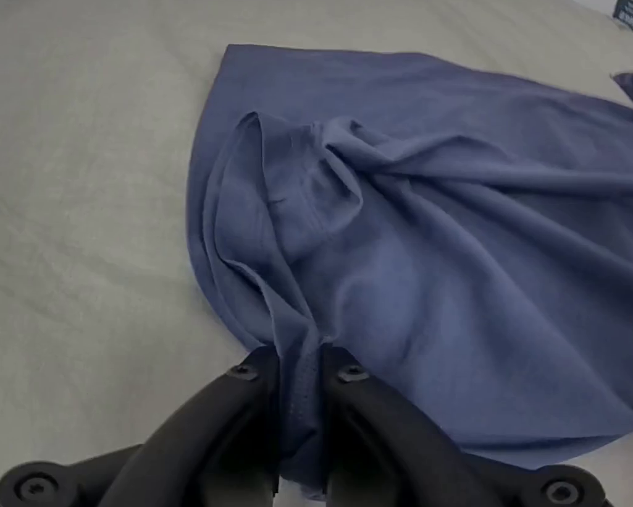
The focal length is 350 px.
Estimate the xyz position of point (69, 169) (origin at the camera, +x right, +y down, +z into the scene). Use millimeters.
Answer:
(-133, -41, 154)

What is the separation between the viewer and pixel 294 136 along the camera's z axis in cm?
17.0

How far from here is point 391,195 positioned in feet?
0.53

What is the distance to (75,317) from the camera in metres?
0.12

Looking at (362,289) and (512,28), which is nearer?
(362,289)

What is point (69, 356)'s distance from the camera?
0.11 metres

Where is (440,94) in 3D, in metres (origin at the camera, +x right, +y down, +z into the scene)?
(0.087, -0.107, 0.214)

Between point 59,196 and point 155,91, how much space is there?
0.10 metres

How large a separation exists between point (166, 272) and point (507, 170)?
176 mm

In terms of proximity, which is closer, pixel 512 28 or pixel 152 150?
pixel 152 150

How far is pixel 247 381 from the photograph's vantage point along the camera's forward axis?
8.6 centimetres

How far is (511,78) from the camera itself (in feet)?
0.79

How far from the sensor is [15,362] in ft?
0.34

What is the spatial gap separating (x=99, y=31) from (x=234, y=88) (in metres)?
0.19

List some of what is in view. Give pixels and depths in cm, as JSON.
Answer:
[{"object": "shirt", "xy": [478, 250], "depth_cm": 14.4}]

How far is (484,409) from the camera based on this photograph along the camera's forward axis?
115 millimetres

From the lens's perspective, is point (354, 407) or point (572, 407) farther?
point (572, 407)

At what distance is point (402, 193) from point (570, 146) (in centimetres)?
15.6
